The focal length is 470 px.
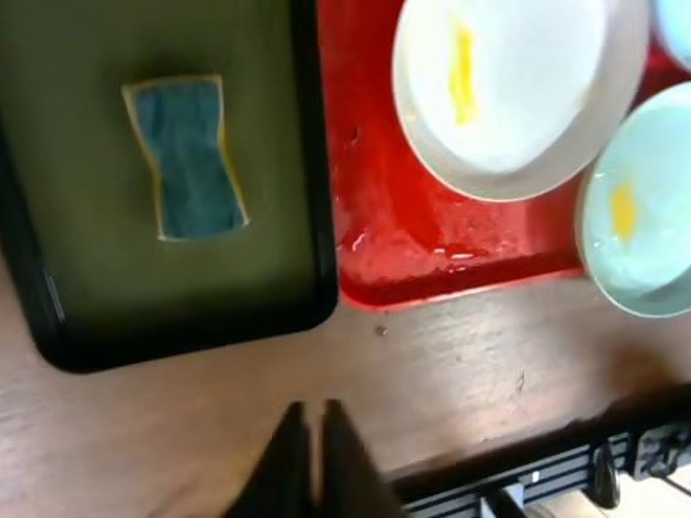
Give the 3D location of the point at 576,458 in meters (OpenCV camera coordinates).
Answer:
(0.231, 0.200, 0.479)

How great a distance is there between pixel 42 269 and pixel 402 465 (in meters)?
0.340

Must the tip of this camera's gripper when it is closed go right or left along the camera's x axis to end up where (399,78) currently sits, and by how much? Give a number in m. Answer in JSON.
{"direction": "right", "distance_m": 0.040}

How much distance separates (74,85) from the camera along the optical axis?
10.09 inches

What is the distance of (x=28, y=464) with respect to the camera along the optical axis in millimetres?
328

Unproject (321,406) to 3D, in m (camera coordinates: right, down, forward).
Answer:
(-0.020, 0.122, 0.386)

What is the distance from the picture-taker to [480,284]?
0.375 m

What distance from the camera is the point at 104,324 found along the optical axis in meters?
0.306

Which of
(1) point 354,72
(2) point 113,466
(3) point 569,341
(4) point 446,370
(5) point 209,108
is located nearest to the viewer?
(5) point 209,108

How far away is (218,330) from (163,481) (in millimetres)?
149

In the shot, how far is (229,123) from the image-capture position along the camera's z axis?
0.287 meters

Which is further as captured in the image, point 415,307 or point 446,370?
point 446,370

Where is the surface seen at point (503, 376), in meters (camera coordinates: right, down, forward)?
(0.143, 0.107, 0.432)

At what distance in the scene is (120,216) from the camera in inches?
11.29

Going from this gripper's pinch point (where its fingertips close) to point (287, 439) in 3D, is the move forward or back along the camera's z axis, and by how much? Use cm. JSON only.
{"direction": "back", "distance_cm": 1.8}

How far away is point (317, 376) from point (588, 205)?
0.815 feet

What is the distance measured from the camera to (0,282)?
0.925ft

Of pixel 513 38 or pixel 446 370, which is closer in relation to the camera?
pixel 513 38

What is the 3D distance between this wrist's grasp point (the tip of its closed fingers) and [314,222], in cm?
23.2

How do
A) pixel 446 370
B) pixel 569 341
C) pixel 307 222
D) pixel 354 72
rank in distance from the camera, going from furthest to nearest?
pixel 569 341, pixel 446 370, pixel 307 222, pixel 354 72

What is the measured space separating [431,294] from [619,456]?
0.310 meters

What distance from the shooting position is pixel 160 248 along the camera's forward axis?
0.986 ft

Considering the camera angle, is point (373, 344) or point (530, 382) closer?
point (373, 344)

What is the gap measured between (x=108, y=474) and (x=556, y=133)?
0.430 meters

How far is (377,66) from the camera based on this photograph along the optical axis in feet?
0.996

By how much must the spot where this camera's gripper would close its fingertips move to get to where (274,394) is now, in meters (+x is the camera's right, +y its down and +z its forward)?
(-0.051, 0.074, 0.274)

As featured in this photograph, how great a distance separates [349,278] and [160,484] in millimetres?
226
